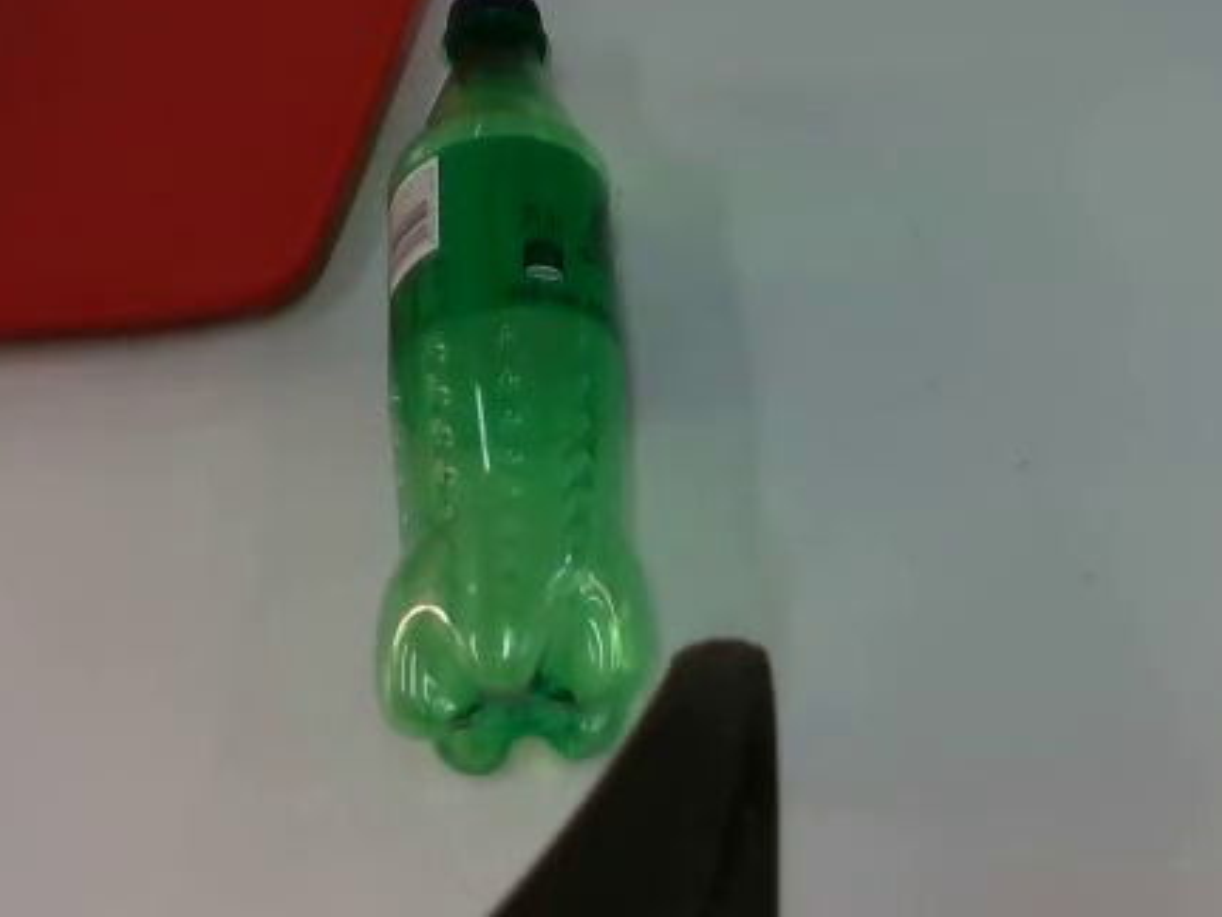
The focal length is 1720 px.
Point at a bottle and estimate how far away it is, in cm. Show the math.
Location: (516, 618)
Edge pixels: (391, 379), (623, 379)
Size in pixels = 623 - 391 = 232 px
Actual size ~ 5.6 cm
Distance from the camera = focal length * actual size / size in pixels = 1720 * 5.6 / 232 = 41.5 cm
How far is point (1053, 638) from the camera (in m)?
0.422
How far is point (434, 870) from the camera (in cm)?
38.9
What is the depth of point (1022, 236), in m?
0.506
